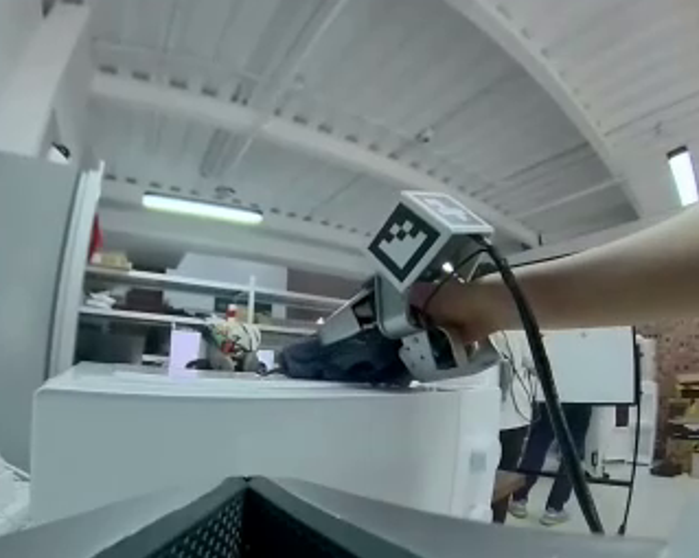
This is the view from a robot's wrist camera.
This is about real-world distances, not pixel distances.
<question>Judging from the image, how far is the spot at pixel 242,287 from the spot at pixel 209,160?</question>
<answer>~1.42 metres</answer>
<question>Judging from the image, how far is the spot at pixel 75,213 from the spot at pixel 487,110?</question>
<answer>~2.93 metres</answer>
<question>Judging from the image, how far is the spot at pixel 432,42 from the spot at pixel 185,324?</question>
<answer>~3.10 metres</answer>
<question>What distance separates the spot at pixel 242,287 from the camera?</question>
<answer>Depth: 3.55 metres.</answer>
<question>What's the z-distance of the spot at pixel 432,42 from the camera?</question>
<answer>The depth is 1.97 metres.</answer>
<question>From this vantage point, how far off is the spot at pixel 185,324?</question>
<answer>Maybe 2.96 metres.</answer>
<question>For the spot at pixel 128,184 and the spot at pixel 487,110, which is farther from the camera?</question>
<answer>The spot at pixel 128,184 lies farther out.</answer>
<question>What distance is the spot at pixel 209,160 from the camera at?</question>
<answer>About 2.93 metres from the camera.</answer>
